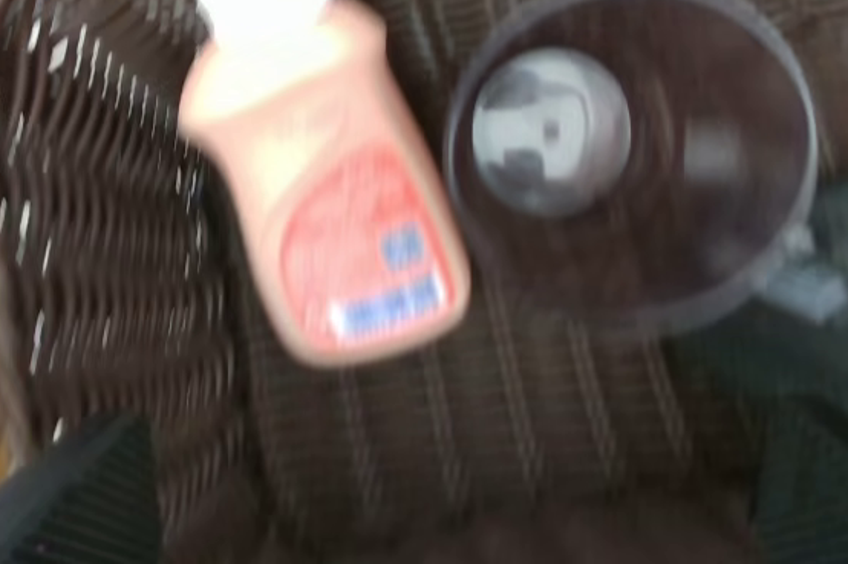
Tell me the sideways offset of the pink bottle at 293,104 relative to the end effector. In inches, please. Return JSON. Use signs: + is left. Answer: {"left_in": 1.3}
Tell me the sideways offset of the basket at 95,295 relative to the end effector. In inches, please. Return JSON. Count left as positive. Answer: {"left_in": 3.2}
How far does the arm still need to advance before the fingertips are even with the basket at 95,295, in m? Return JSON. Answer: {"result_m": 0.087}
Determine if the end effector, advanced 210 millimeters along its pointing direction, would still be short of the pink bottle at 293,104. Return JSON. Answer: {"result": false}
